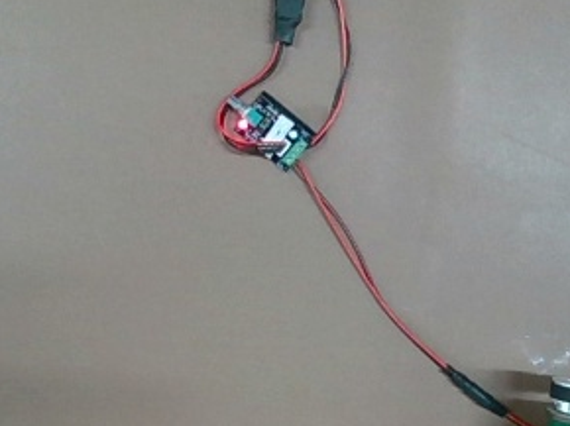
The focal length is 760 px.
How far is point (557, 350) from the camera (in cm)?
58.1
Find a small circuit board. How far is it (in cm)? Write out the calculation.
Location: (266, 122)
Opposite edges: (246, 108), (302, 154)
Span in pixels = √((302 - 246)² + (154 - 108)²) = 72 px
Real span ≈ 5.1 cm
Depth = focal length · real span / span in pixels = 760 · 5.1 / 72 = 53.8 cm
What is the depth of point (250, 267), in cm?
56.6
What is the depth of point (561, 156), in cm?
55.7
